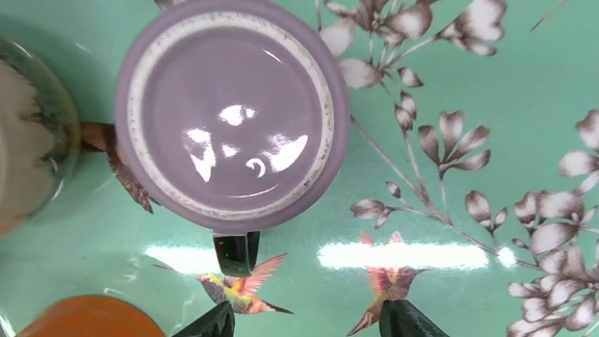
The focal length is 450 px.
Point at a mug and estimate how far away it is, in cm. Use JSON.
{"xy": [234, 95], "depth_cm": 15.1}
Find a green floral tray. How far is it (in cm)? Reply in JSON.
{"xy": [522, 209], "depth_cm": 26.7}
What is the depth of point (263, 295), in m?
0.268
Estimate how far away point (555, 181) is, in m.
0.264
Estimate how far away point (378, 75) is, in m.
0.235
